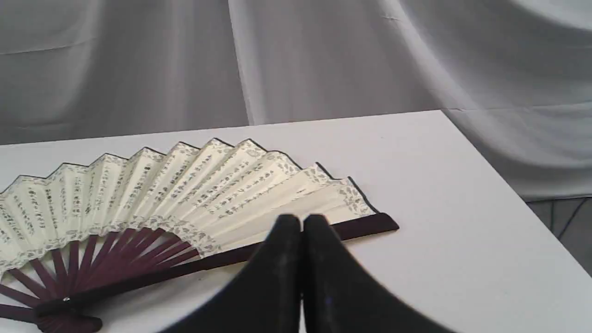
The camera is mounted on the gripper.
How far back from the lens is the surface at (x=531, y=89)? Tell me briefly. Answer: About 1440 millimetres from the camera.
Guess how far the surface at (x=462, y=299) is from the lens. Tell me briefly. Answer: 349 millimetres from the camera.
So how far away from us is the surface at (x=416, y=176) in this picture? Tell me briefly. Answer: The depth is 519 millimetres.
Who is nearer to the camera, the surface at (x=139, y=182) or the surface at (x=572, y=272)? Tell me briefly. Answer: The surface at (x=572, y=272) is the nearer one.
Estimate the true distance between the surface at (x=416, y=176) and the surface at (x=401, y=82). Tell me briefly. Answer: About 917 millimetres apart.
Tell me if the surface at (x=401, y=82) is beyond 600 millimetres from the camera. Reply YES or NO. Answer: YES
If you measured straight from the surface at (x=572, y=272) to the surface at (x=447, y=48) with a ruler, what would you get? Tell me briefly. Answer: Roughly 1105 millimetres in a straight line.
